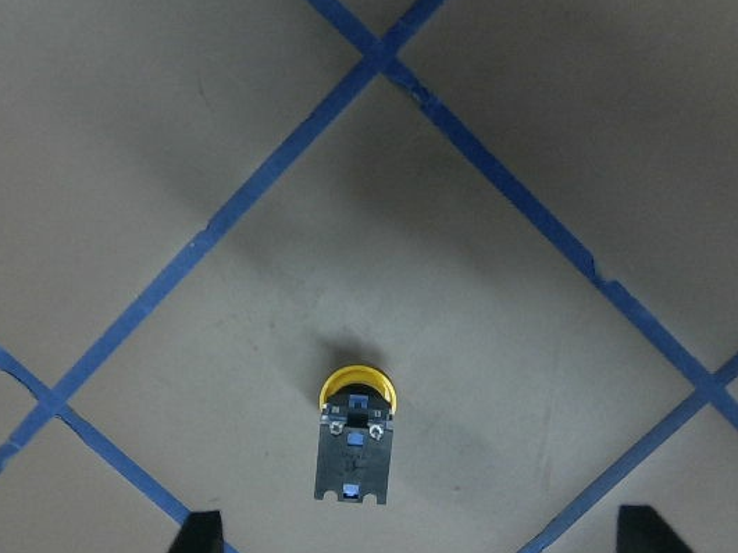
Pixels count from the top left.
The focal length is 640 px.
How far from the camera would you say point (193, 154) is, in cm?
31.4 centimeters

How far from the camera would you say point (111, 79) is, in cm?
30.9 centimeters

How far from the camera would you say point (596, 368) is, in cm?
33.0 centimeters

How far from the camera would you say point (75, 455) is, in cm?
33.5 centimeters

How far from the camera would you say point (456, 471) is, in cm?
33.7 centimeters

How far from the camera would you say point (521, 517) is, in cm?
34.1 centimeters

